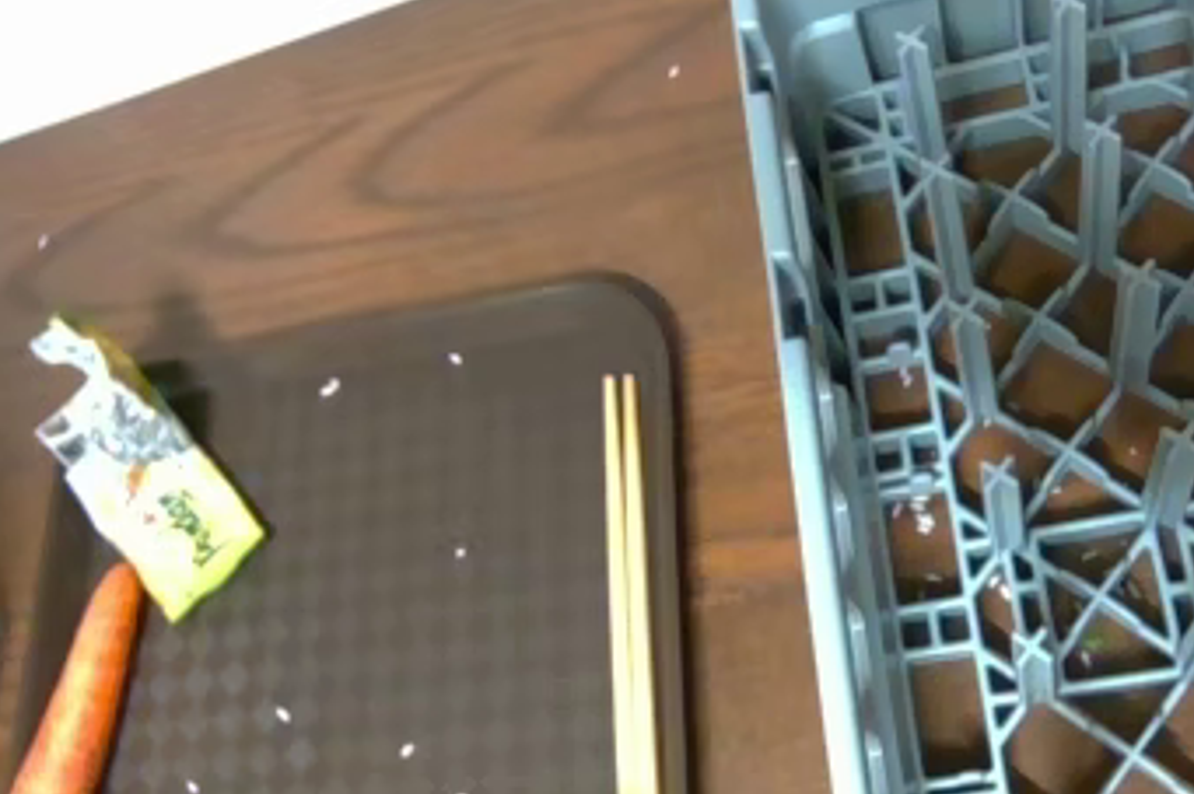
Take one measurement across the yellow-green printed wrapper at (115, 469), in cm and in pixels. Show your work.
Physical size ≈ 5.6 cm
Endpoints: (78, 499), (177, 421)
Size in the image = √((177 − 78)² + (499 − 421)²) = 126 px
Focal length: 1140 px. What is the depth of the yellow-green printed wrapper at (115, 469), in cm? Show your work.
Distance = focal length × physical size ÷ size in the image = 1140 × 5.6 ÷ 126 = 50.7 cm
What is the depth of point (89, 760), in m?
0.467
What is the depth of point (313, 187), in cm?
55.7
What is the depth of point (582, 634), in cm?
44.4
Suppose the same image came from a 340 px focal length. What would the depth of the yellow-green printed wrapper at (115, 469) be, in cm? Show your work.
Distance = focal length × physical size ÷ size in the image = 340 × 5.6 ÷ 126 = 15.1 cm
